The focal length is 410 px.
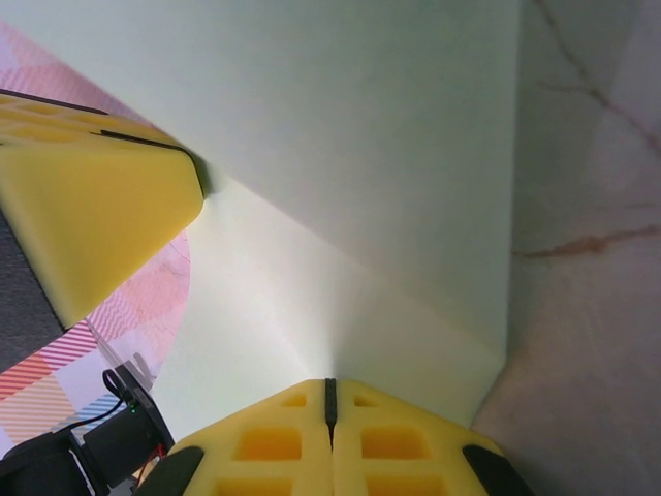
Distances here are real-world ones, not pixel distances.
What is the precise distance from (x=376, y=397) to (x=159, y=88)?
86mm

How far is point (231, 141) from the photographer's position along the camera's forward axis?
0.083 meters

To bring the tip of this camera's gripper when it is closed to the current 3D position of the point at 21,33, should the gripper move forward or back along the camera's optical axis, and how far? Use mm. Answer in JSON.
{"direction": "forward", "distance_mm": 80}

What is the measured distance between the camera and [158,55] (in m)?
0.091

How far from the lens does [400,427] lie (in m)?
0.069

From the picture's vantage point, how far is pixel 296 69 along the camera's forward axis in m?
0.061

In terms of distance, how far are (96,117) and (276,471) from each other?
9.8 cm

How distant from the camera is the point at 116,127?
99 millimetres

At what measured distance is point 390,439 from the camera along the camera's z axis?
0.070 metres

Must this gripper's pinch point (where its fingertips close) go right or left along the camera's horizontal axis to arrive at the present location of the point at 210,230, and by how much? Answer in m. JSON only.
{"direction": "left", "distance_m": 0.033}

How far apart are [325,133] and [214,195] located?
0.158 feet

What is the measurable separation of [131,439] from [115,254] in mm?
408

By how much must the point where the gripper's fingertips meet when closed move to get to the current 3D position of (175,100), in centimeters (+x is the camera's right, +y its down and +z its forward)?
(-3.7, -7.0, 0.2)

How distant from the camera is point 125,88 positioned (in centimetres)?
11.4

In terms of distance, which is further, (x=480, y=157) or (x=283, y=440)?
(x=283, y=440)

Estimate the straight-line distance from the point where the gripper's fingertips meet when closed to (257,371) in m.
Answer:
0.042

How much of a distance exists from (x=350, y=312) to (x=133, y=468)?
44.1cm

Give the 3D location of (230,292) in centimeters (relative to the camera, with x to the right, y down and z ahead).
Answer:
(-2.8, 1.3, 12.0)

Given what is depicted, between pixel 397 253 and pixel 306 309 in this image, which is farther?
pixel 306 309

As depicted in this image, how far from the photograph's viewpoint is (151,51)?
9.3cm

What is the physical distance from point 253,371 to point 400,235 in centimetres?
8.9

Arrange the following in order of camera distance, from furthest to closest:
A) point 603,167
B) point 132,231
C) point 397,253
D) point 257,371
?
point 257,371 > point 132,231 > point 397,253 > point 603,167

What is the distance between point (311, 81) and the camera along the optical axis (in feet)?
0.196

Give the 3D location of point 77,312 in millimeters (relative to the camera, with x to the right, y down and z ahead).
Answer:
(-48, 12, 78)

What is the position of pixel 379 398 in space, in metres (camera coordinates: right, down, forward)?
(0.011, 0.029, 0.079)

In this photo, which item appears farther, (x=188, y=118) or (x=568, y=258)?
(x=188, y=118)

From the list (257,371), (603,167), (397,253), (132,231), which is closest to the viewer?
(603,167)
